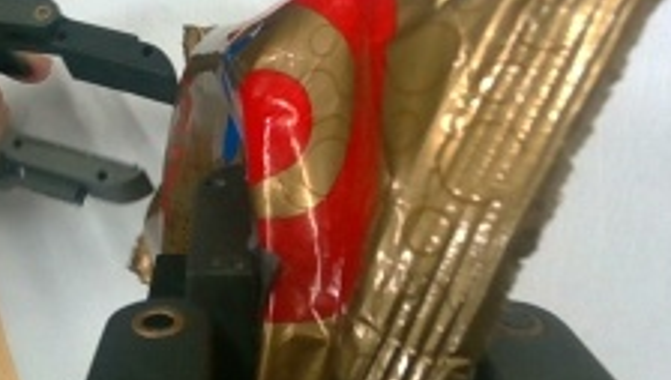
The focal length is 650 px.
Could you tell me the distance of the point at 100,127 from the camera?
0.893ft

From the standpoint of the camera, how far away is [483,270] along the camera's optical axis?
0.064m

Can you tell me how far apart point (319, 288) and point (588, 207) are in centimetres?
12.3

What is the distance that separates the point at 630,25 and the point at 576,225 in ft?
0.407

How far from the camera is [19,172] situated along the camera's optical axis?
7.28 inches

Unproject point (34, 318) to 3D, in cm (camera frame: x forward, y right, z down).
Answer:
(24.7, -12.1, 5.2)

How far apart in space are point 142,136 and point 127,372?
0.207 meters

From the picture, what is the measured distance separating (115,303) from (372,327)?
0.188 m

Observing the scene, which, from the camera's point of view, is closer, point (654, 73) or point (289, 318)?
point (289, 318)

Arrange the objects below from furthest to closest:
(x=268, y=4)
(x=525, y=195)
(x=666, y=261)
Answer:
(x=268, y=4) → (x=666, y=261) → (x=525, y=195)

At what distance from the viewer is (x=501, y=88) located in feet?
0.208

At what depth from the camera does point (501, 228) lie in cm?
6.4

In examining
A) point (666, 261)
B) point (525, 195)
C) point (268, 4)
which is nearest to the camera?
point (525, 195)

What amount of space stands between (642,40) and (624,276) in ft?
0.215

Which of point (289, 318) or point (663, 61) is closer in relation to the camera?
point (289, 318)

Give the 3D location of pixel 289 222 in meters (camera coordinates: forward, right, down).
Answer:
(0.075, -0.006, 0.004)

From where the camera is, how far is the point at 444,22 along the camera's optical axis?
0.066 meters

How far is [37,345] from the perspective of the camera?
242 mm

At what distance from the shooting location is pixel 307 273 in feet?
0.242

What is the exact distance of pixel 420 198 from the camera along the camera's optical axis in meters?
0.066

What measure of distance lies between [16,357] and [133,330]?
0.678 ft

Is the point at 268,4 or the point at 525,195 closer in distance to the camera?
the point at 525,195

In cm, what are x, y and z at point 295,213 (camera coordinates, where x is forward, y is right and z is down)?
(7.5, -0.5, 0.3)
